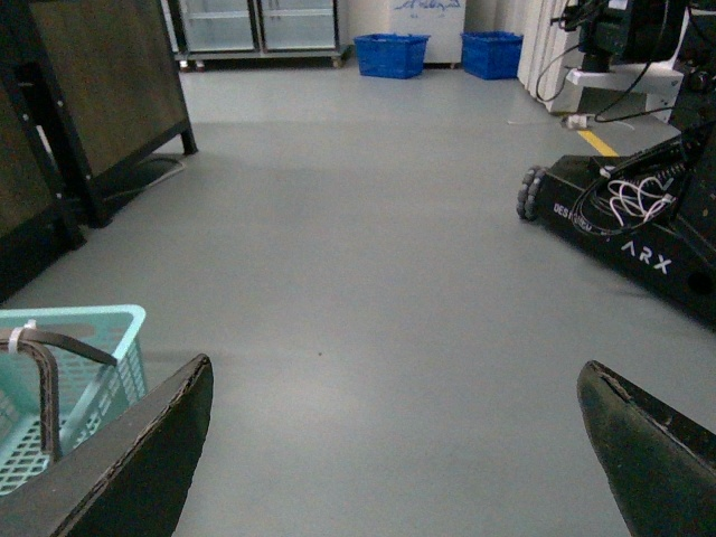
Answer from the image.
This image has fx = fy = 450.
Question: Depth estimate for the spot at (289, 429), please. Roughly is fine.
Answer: Roughly 71 cm.

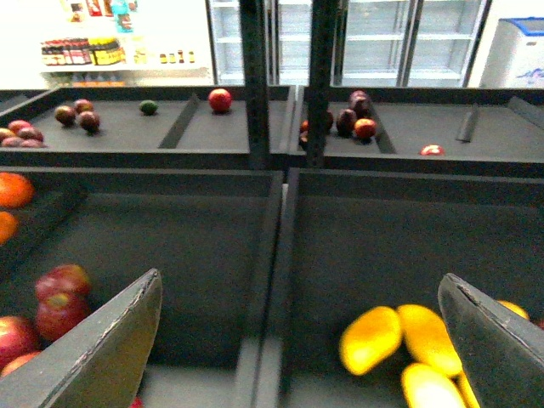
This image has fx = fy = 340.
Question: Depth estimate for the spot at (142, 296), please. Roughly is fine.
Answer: Roughly 9 cm.

